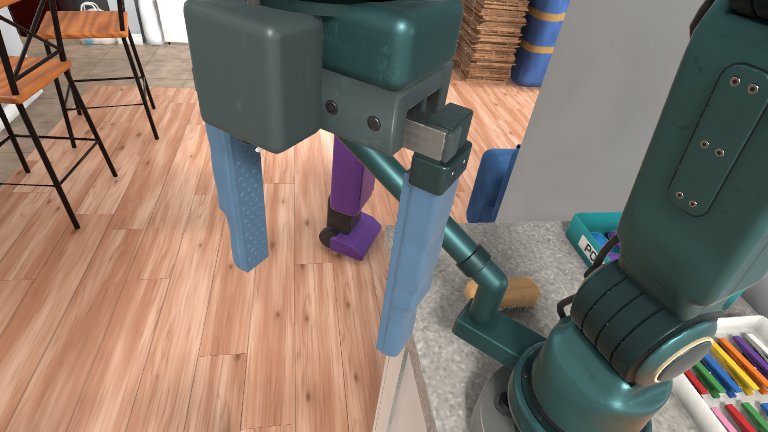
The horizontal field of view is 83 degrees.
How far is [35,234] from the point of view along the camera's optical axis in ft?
5.981

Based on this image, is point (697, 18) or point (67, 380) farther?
point (67, 380)

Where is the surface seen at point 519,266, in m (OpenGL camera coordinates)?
(0.198, -0.074, -0.637)

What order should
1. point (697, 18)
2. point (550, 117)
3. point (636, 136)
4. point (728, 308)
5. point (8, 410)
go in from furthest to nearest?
point (8, 410) > point (550, 117) > point (636, 136) > point (728, 308) > point (697, 18)

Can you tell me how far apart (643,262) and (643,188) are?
0.048 meters

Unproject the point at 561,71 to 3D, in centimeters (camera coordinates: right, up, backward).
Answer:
(43.3, 35.3, -106.4)

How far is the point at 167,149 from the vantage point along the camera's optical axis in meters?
2.427

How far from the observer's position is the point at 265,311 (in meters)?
1.639

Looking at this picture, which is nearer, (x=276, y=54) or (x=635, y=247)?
(x=276, y=54)

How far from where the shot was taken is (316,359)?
4.933 feet

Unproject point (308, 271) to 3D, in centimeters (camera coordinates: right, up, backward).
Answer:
(-31.5, -23.2, -182.0)

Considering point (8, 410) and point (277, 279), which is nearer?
point (8, 410)

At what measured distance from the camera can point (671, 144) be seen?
223 mm

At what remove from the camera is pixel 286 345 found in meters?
1.534

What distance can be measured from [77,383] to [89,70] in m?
2.622

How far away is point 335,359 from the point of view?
4.958ft

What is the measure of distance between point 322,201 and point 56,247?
1.129m

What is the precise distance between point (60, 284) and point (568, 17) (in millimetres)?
1904

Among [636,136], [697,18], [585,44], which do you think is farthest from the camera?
[585,44]

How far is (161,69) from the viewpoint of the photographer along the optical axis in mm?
3259

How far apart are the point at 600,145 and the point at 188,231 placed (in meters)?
1.679

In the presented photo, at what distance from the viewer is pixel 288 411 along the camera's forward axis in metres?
1.353

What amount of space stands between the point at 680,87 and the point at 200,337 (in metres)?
1.606
